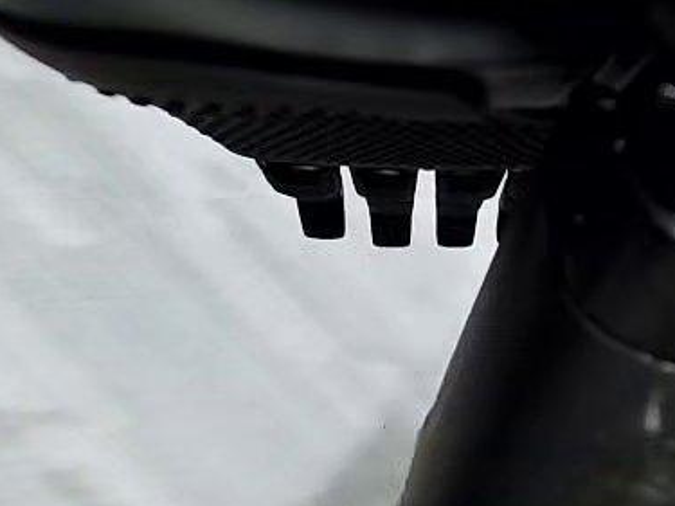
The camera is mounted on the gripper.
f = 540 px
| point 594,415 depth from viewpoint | 2.2 inches |
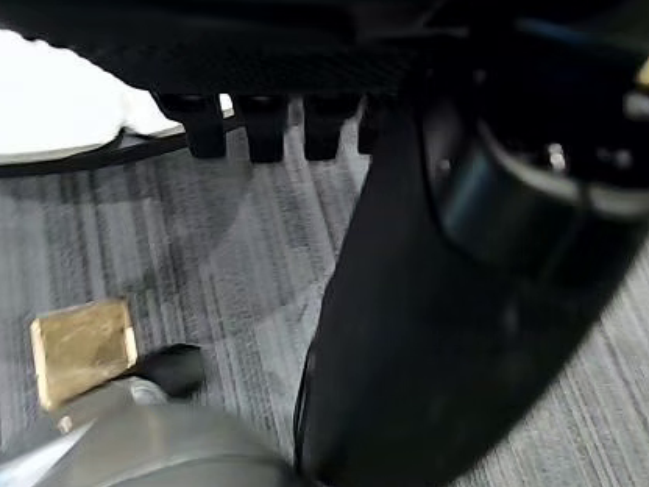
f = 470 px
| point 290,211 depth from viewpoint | 28.6 inches |
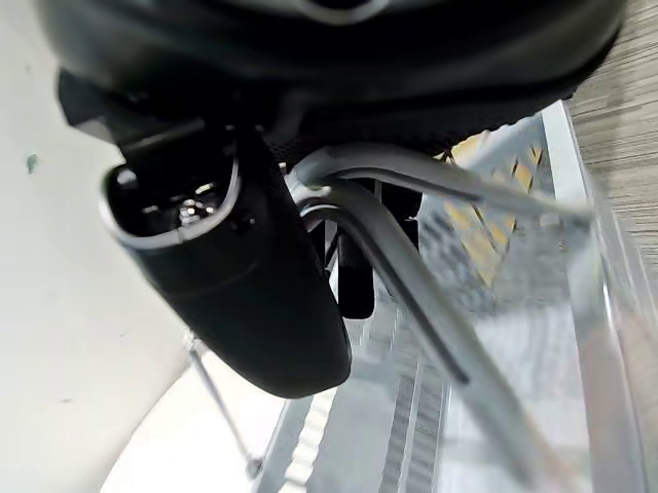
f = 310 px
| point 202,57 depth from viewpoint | 1.8 inches |
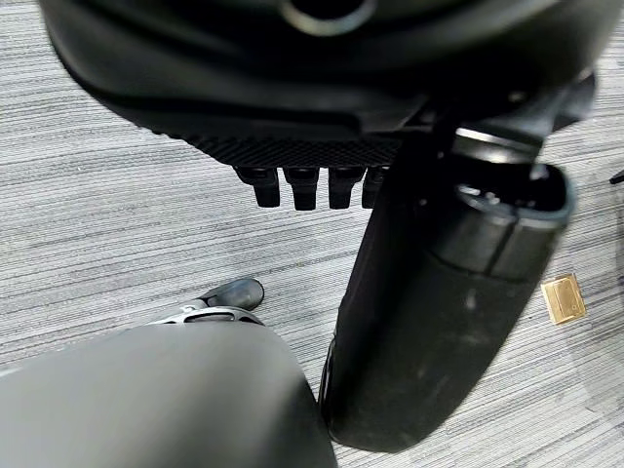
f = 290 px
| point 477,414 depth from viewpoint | 25.6 inches |
